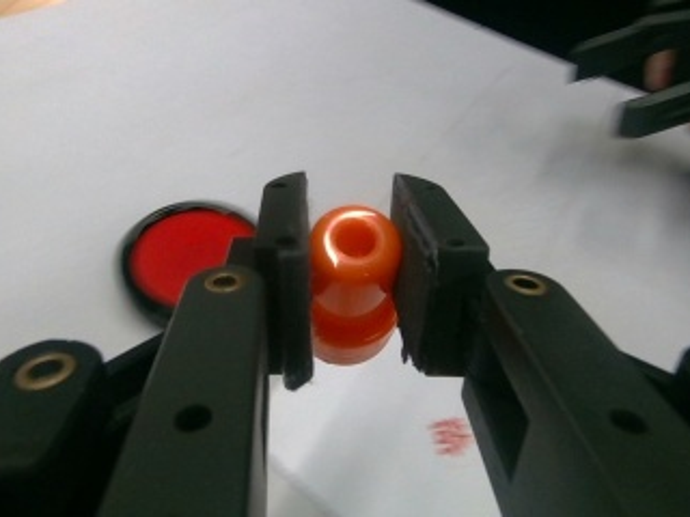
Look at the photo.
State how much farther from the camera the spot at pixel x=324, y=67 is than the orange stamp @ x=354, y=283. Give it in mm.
259

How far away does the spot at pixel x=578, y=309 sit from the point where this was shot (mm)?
73

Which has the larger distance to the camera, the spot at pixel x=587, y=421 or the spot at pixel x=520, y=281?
spot at pixel x=520, y=281

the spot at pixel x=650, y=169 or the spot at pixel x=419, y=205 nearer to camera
spot at pixel x=419, y=205

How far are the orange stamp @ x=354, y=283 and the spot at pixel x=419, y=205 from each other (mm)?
21

